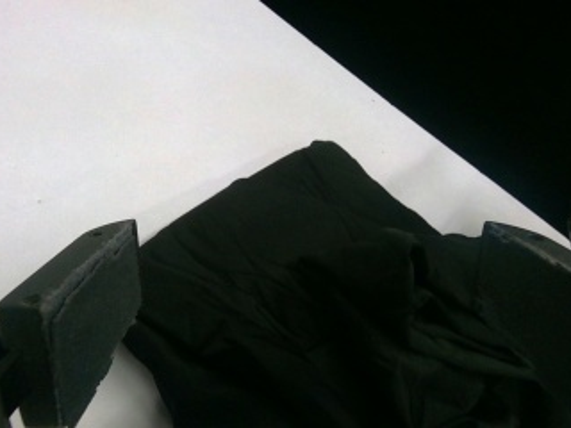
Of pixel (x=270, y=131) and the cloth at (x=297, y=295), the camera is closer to the cloth at (x=297, y=295).
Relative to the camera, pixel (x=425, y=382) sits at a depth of 17.8 cm.
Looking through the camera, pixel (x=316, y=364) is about 15.9 cm away.
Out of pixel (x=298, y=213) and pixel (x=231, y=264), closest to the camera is pixel (x=231, y=264).
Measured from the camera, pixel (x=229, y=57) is 33.6 cm away.
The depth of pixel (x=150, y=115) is 23.0 cm.
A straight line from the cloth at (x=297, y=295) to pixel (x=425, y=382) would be 7.1 cm long.
